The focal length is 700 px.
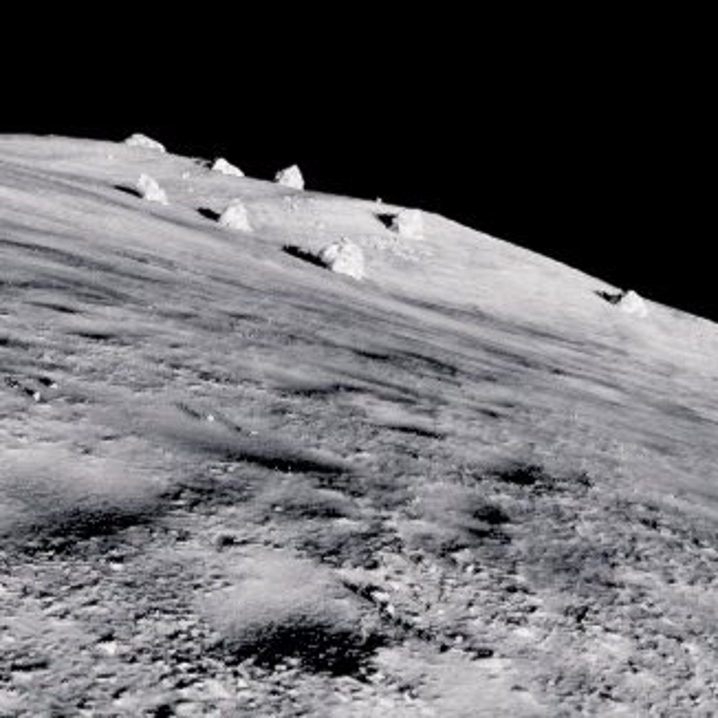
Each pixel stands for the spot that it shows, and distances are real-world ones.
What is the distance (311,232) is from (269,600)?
198ft

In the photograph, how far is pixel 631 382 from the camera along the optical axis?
28.2 meters

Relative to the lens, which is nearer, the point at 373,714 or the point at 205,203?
the point at 373,714

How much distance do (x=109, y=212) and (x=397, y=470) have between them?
23.8m

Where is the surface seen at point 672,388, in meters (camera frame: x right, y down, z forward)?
(13.02, 1.10, 32.90)

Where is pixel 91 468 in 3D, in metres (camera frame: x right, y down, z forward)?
(-1.48, 0.60, 3.73)

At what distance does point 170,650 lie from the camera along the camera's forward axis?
2.57 meters

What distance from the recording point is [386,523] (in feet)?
13.7

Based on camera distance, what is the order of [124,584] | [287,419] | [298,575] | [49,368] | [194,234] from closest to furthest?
[124,584], [298,575], [49,368], [287,419], [194,234]

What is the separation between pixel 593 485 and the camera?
6731 mm

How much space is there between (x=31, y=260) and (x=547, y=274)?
73.8m

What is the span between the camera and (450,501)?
4980 mm

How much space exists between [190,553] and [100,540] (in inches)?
16.2

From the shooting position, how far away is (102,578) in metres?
2.84

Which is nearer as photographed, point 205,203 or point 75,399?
point 75,399

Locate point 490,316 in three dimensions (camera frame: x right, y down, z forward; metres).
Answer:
(8.26, -3.01, 48.61)

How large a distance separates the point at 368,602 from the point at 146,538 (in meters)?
1.05

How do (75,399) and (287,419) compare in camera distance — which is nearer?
(75,399)

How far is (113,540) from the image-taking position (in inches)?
123

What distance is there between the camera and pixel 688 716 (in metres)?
3.21

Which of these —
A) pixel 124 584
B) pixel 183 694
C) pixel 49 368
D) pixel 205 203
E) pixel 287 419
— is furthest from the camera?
pixel 205 203

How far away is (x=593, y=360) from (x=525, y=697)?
1415 inches

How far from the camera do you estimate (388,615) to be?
324cm
